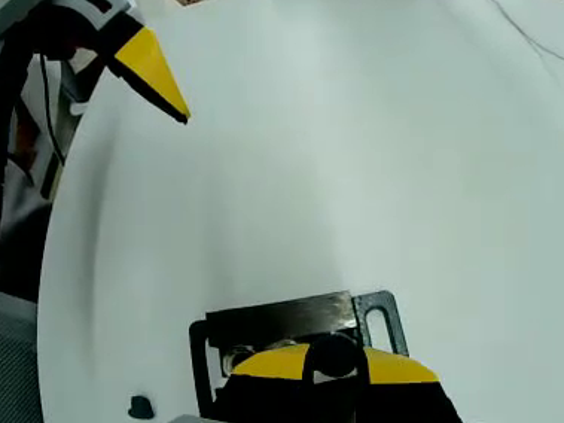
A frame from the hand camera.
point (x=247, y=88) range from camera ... 307 mm.
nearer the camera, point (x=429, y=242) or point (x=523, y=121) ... Point (x=429, y=242).
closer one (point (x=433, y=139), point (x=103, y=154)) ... Point (x=433, y=139).
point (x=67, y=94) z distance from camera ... 642 mm.
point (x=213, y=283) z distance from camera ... 218 mm.
